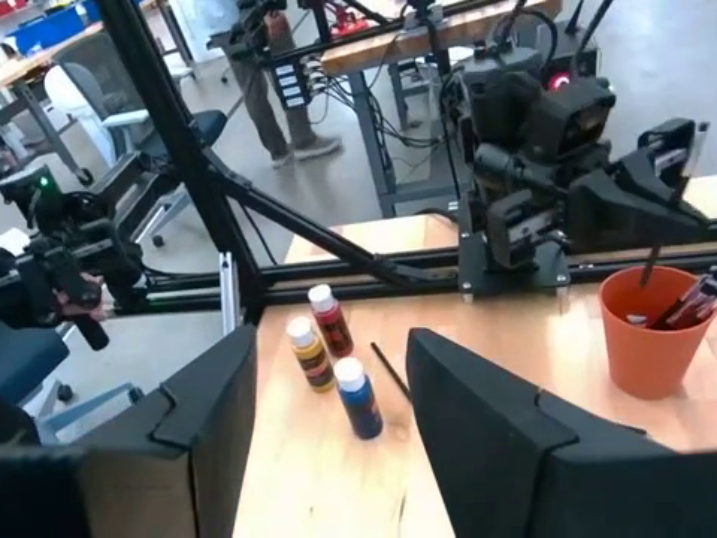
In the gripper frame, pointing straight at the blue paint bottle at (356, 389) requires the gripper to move down.
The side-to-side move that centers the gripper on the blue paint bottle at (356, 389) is 2 in right.
